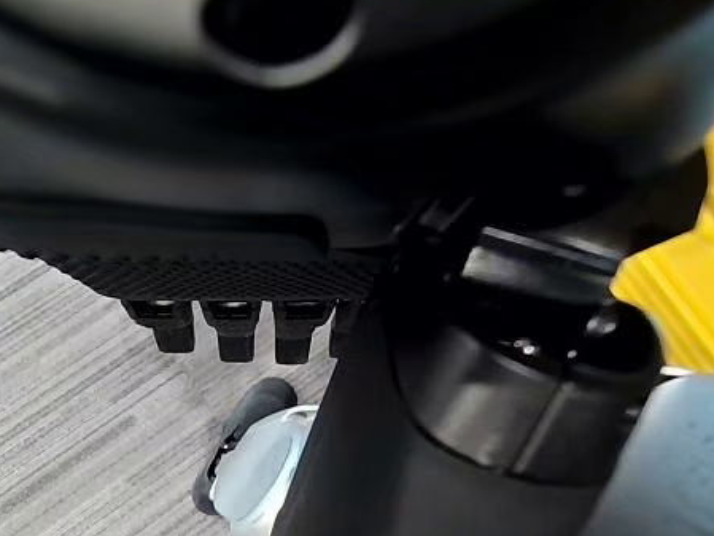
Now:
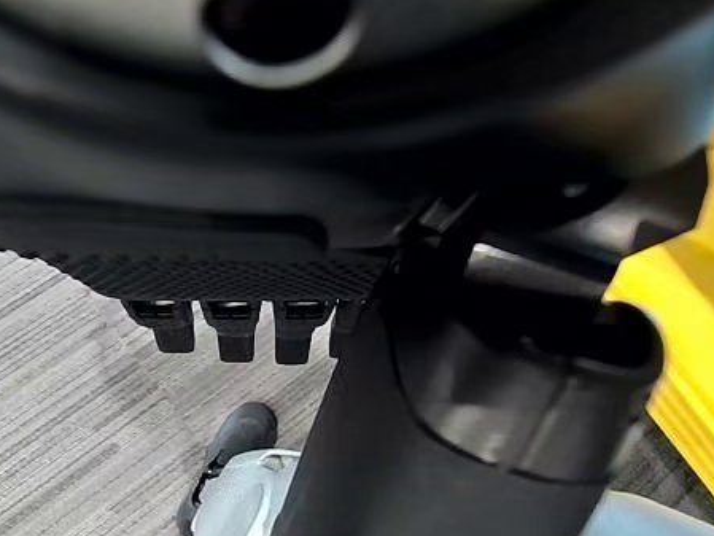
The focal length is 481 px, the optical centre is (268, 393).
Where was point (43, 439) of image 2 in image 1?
[62, 410]
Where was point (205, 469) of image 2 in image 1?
[222, 444]
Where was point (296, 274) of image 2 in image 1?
on the gripper
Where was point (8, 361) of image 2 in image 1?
[28, 331]
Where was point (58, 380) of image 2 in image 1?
[76, 351]
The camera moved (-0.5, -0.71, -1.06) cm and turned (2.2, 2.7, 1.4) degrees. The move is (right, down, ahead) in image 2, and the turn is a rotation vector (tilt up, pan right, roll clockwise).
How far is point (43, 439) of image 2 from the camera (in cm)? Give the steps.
In image 1: (62, 410)
Lens distortion: small
Corrected for the turn = (62, 410) rotated by (-2.2, -2.7, -1.4) degrees = (35, 435)
Shift in x = 35 - 43 = -8 px, too small to triangulate
Depth ≈ 55.5 cm
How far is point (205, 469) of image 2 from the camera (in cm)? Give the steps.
In image 1: (222, 444)
Lens distortion: small
Corrected for the turn = (222, 444) rotated by (-2.2, -2.7, -1.4) degrees = (200, 465)
Shift in x = 200 - 205 = -5 px, too small to triangulate
Depth ≈ 55.9 cm
